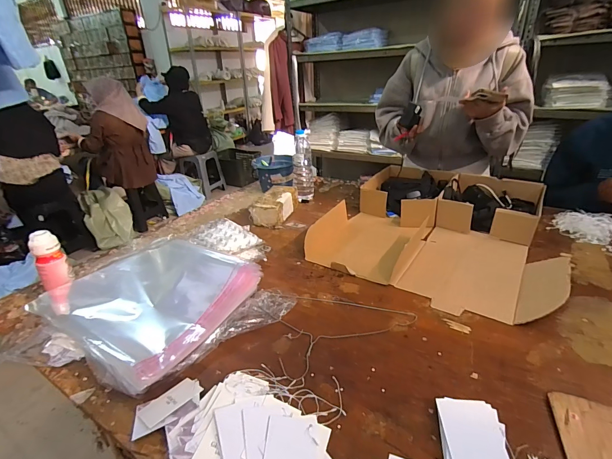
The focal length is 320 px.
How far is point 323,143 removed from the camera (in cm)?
261.1

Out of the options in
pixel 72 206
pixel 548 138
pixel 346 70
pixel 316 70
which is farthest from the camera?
pixel 316 70

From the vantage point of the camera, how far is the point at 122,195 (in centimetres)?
247.6

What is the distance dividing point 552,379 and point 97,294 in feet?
3.158

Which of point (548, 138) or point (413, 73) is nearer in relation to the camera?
point (413, 73)

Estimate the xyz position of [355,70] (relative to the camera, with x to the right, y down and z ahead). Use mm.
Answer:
(363, -1164, 2344)

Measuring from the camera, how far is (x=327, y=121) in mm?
2528

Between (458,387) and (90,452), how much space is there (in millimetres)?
1260

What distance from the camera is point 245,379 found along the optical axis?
0.541 meters

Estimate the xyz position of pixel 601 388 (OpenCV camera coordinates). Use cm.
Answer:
(47.3, 25.5, 51.5)

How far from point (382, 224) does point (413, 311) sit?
1.287ft

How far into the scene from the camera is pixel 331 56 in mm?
2219

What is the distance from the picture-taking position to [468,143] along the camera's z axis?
3.621ft

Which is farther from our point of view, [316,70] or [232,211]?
[316,70]

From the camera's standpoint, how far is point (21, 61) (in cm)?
71.2

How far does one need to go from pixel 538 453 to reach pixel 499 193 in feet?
2.700

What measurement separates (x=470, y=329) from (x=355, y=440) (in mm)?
330

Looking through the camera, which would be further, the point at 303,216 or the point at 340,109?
the point at 340,109

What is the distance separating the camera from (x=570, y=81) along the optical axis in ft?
5.652

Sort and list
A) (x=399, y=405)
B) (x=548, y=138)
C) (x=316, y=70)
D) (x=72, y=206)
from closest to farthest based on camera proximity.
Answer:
(x=399, y=405), (x=548, y=138), (x=72, y=206), (x=316, y=70)

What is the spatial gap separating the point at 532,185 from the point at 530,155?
112.0cm

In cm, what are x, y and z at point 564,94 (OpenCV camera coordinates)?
(138.0, -71.9, 171.4)

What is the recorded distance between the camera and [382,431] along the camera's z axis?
47.6 cm
